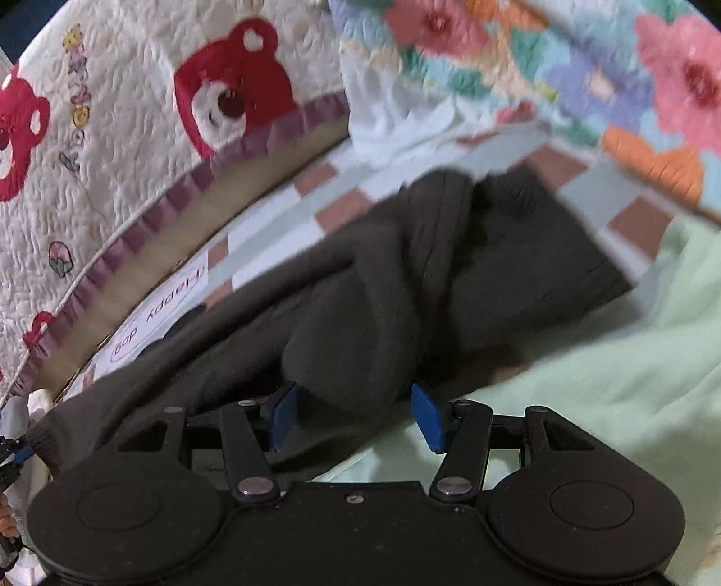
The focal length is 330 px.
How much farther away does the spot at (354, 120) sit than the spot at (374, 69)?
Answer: 2.8 inches behind.
